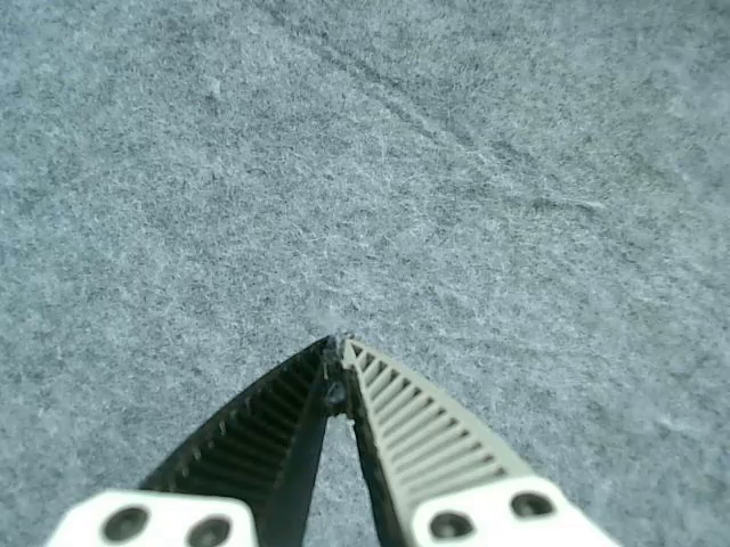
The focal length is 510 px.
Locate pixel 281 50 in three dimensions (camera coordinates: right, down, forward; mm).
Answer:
(-27, -72, 168)

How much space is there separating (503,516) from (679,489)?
0.426 ft

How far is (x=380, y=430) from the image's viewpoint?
0.313ft

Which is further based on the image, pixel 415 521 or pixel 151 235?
pixel 151 235

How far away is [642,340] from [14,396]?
20.3cm

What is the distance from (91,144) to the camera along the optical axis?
6.58 inches

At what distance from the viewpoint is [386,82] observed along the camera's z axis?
16.7 centimetres

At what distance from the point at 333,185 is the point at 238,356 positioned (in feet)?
0.207

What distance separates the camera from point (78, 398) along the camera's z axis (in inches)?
6.54

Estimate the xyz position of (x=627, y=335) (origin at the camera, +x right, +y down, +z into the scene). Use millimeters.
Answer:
(85, 20, 166)

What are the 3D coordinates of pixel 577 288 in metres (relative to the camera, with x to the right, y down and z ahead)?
(0.069, 0.005, 0.166)

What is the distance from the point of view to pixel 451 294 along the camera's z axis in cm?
16.6

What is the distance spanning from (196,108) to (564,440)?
0.159m

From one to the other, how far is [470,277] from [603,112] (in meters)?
0.068

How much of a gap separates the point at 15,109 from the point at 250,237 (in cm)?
8.7

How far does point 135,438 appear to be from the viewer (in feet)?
0.544

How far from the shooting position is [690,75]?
0.167 metres

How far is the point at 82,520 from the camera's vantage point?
7.0cm

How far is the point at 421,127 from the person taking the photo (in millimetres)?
167
